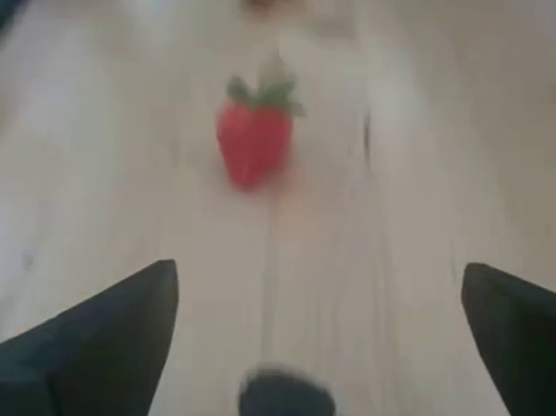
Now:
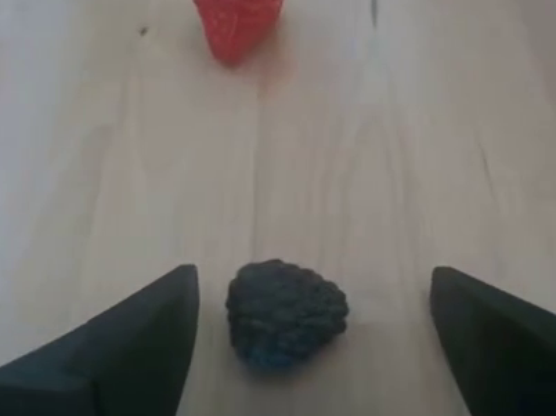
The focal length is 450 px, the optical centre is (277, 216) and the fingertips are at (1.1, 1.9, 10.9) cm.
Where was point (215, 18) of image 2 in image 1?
[233, 154]
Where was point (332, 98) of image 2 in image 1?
[330, 221]
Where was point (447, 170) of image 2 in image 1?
[423, 286]
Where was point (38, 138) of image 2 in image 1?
[89, 250]
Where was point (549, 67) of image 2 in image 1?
[511, 194]
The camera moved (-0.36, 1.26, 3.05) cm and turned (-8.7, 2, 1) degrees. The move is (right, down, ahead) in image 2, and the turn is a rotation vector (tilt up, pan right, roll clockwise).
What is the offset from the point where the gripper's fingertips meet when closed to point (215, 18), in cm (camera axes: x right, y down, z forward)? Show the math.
Same point in image 1: (233, 154)
Lens distortion: small
Without the rotation = (233, 154) rotated by (8.7, -2, -1) degrees = (214, 83)
Shift in y = 83 − 18 = 65 px
Pixels from centre = 83 − 216 = -133 px
Depth = (focal length × move down − pixels from centre × move ahead) ÷ shift = (450 × 1.26 − (-133) × 3.05) ÷ 65 = (567 − (-405.65)) ÷ 65 = 972.65 ÷ 65 = 15.0 cm
Right of the camera = (x − centre x) × depth ÷ focal length = (215 − 277) × 15.0 ÷ 450 = -2.1 cm
Down from the camera = (y − centre y) × depth ÷ focal length = (18 − 216) × 15.0 ÷ 450 = -6.6 cm
From the fingertips = (right, down, depth) − fingertips = (-2.1, -6.6, 15.0) − (1.1, 1.9, 10.9) = (-3.2, -8.5, 4.1) cm
Is that point where the fingertips would close? no
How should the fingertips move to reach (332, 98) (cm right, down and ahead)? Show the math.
Same point in image 1: (330, 221)
Lens distortion: small
Without the rotation = (330, 221) rotated by (8.7, -2, -1) degrees = (314, 152)
Shift in y = 152 − 98 = 54 px
Pixels from centre = 152 − 216 = -64 px
Depth = (focal length × move down − pixels from centre × move ahead) ÷ shift = (450 × 1.26 − (-64) × 3.05) ÷ 54 = (567 − (-195.2)) ÷ 54 = 762.2 ÷ 54 = 14.1 cm
Right of the camera = (x − centre x) × depth ÷ focal length = (332 − 277) × 14.1 ÷ 450 = 1.7 cm
Down from the camera = (y − centre y) × depth ÷ focal length = (98 − 216) × 14.1 ÷ 450 = -3.7 cm
From the fingertips = (right, down, depth) − fingertips = (1.7, -3.7, 14.1) − (1.1, 1.9, 10.9) = (0.6, -5.6, 3.2) cm
Is that point where the fingertips would close? no
